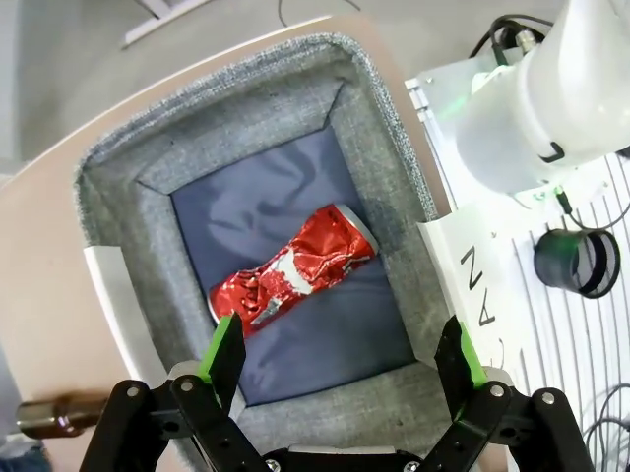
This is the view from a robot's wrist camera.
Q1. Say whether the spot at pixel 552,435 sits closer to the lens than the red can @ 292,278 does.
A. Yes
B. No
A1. A

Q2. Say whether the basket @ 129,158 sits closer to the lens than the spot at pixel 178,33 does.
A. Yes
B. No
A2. A

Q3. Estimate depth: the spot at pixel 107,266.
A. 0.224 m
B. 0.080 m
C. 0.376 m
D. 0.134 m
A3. A

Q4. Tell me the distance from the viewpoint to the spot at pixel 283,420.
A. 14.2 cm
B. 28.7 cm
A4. B

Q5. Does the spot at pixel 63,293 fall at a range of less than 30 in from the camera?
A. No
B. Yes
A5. B

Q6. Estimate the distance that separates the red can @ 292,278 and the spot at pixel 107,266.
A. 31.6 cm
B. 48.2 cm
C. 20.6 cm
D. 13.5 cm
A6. D

